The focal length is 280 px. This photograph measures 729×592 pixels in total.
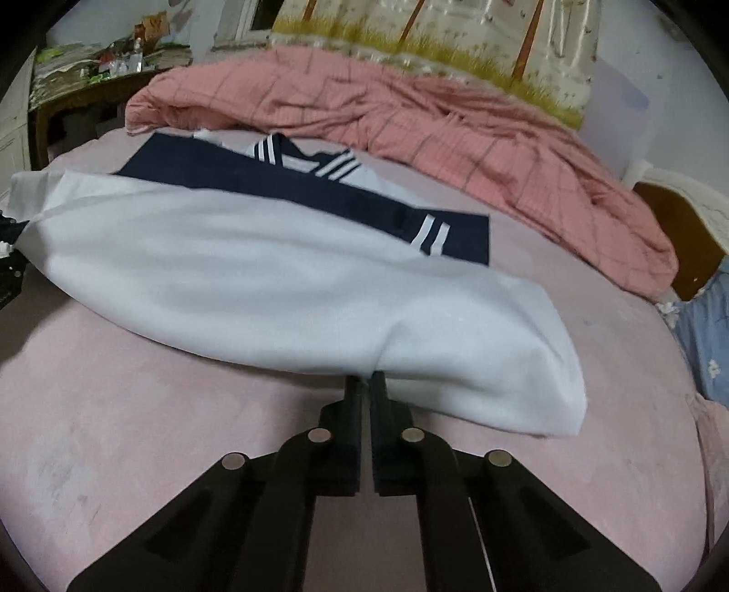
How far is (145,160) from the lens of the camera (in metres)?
0.278

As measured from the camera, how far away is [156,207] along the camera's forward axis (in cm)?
18.0

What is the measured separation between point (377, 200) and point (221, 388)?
0.851 feet

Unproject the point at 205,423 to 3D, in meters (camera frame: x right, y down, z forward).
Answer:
(-0.080, 0.059, 0.118)

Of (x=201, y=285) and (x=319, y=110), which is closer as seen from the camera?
(x=201, y=285)

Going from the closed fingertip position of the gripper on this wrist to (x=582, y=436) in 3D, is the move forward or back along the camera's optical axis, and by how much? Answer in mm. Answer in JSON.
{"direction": "forward", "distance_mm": 33}

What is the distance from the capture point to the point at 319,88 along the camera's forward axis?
502 millimetres

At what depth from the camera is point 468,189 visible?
477 mm

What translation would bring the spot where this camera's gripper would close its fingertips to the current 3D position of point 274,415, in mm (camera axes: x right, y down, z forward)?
(-48, 20, 4)

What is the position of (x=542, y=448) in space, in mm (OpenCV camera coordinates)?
(128, 100, 151)

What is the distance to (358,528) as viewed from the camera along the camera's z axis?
0.339 feet

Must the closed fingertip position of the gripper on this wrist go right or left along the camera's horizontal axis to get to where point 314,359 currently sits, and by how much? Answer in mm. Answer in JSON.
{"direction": "left", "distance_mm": 23}

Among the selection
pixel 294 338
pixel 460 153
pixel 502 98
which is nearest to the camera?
pixel 294 338

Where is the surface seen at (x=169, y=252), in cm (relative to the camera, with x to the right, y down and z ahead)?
(-12.7, -3.6, 14.9)

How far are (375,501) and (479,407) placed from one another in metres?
0.076

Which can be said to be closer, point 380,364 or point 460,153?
point 380,364

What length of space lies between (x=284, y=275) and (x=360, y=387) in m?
0.072

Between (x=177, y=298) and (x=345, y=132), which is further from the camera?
(x=345, y=132)

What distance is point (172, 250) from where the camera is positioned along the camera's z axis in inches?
5.91

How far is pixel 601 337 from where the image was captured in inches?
10.94

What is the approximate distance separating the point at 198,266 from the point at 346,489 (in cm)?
14.4

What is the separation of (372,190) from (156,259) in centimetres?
28.5

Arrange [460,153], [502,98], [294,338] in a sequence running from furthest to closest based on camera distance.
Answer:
[502,98] > [460,153] > [294,338]

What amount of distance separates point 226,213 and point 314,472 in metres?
0.185

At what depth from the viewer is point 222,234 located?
16.6cm

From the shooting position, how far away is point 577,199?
1.493 ft

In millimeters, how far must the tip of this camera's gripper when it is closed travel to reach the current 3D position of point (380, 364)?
14
